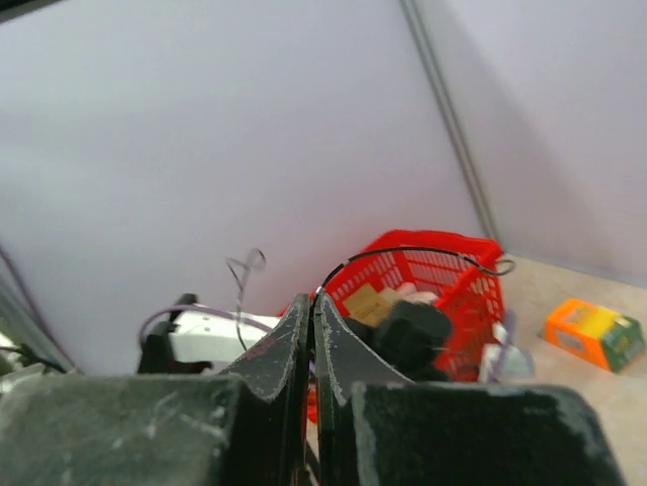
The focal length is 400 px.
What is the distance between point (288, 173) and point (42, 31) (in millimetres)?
494

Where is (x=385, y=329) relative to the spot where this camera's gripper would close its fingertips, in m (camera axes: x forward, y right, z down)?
(0.293, 0.073, 0.073)

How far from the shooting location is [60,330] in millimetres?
763

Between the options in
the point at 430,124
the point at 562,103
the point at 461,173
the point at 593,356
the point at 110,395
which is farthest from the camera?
the point at 461,173

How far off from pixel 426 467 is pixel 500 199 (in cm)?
109.3

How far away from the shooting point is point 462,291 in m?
0.657

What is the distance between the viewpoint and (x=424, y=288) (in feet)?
3.086

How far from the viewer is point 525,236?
3.319 ft

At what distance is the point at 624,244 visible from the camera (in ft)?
2.548

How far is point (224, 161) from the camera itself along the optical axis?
2.666 feet

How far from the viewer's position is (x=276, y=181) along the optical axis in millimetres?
860

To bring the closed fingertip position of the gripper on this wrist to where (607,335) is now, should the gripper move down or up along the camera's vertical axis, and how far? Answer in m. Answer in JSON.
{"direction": "down", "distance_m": 0.125}

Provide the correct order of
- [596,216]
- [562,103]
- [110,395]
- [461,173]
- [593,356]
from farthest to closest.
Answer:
[461,173]
[596,216]
[562,103]
[593,356]
[110,395]

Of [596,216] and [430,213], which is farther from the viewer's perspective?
[430,213]

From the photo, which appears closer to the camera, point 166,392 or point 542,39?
point 166,392

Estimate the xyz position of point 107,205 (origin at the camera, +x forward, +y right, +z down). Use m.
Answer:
(0.750, -0.411, -0.079)

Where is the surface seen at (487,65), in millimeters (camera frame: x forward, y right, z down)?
(820, 343, -377)

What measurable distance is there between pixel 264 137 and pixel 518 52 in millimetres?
522

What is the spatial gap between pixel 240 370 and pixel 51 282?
2.729 ft

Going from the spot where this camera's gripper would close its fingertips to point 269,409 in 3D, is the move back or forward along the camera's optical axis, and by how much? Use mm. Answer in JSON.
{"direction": "back", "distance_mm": 107}

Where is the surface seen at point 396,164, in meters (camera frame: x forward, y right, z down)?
(0.964, 0.179, -0.199)

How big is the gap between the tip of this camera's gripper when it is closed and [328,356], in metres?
0.062

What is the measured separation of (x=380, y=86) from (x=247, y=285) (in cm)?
54.4

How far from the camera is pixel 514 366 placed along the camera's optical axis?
42.9cm

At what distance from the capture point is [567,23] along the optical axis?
2.110 ft

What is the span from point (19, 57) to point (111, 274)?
40.4 centimetres
